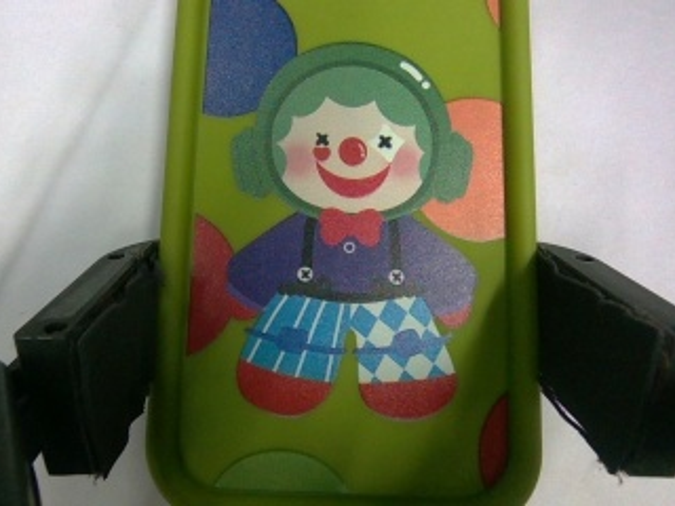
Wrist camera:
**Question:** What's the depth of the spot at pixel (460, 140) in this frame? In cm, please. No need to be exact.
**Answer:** 9 cm

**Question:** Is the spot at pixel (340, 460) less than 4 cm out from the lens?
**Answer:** no

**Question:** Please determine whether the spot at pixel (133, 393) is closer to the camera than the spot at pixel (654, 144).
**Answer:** yes

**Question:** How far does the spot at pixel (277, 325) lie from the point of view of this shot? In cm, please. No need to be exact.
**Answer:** 8 cm

